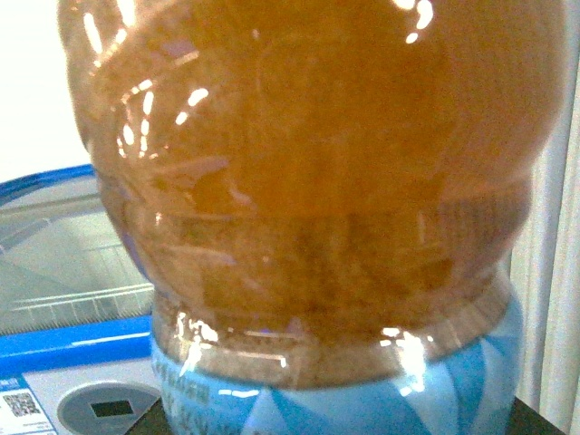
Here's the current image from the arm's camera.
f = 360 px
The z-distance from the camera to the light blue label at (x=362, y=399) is 8.7 cm.
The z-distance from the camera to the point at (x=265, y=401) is 8.7 cm.
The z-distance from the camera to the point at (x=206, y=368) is 11.3 cm.
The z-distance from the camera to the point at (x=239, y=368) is 11.1 cm.
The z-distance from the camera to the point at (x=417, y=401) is 8.7 cm.
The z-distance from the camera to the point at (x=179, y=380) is 10.4 cm.
